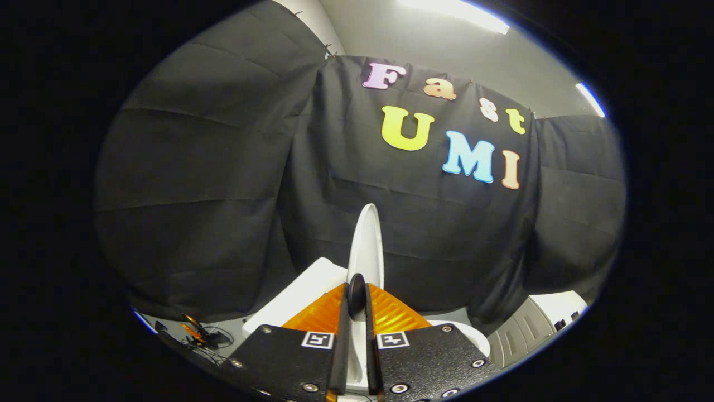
**Question:** Tell which is farther away: the black cloth wall at (223, 167) or the surface at (342, 199).
**Answer:** the surface at (342, 199)

**Question:** Tell which is farther away: the surface at (234, 122) or the surface at (269, 191).
**Answer:** the surface at (269, 191)

**Question:** Tell which is farther away: the surface at (319, 259) or the surface at (327, 153).
**Answer:** the surface at (327, 153)

